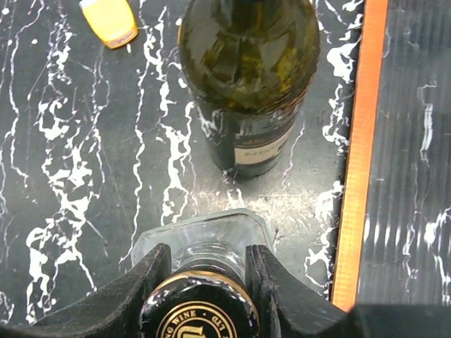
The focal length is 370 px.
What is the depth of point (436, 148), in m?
0.365
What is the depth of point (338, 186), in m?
0.367
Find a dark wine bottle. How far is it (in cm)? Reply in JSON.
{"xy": [250, 78], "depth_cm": 17.3}
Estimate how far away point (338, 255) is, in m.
0.338
